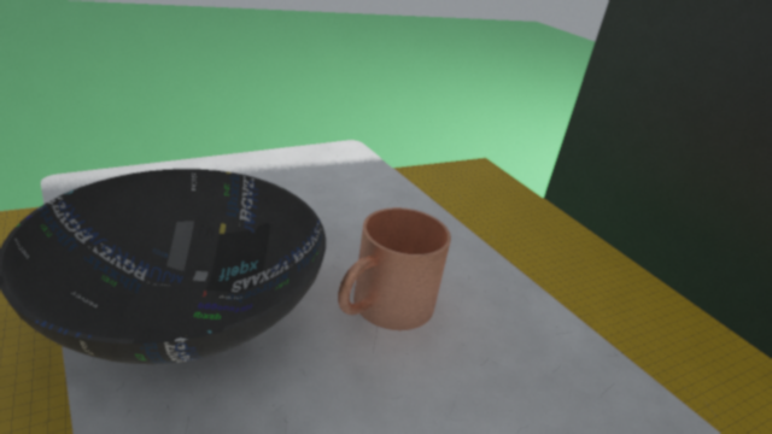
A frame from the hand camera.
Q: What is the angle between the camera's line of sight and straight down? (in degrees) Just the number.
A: 59
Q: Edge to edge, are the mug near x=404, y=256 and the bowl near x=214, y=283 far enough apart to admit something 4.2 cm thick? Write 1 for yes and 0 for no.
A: 0
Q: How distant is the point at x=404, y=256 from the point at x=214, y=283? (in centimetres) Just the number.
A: 18.4
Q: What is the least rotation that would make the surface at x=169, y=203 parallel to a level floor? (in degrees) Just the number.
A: 55
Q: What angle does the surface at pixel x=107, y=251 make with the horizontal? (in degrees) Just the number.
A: 43
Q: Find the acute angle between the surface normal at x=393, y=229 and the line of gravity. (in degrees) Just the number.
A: 90
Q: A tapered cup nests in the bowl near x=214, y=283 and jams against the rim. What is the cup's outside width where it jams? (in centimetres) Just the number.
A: 22.5
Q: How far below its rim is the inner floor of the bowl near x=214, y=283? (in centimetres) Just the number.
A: 7.6
